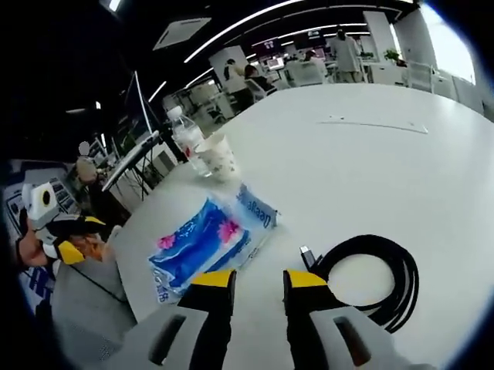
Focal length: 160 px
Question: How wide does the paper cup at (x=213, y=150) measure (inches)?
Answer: 2.1 in.

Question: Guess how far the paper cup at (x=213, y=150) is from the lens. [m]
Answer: 0.267 m.

